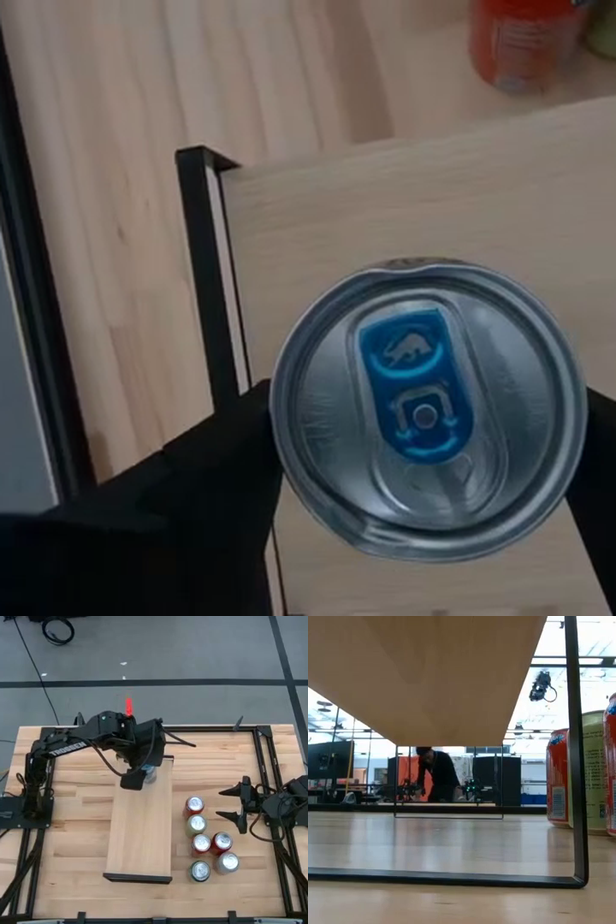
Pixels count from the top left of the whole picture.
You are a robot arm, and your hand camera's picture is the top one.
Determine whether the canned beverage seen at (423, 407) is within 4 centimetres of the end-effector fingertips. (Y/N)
Y
